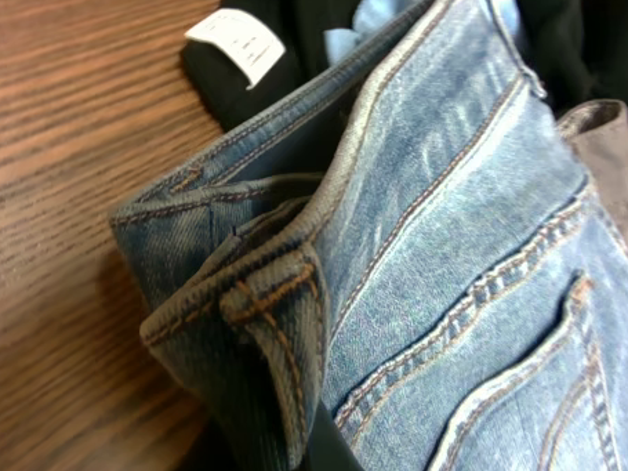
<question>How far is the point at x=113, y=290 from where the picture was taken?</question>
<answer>15.7 centimeters</answer>
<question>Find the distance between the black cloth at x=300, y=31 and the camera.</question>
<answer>19.2 centimeters</answer>
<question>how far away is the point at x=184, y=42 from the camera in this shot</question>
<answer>18.6 centimeters</answer>
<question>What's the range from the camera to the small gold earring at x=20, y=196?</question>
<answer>Small gold earring not visible</answer>
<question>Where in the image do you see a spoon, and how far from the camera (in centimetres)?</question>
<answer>No spoon visible</answer>
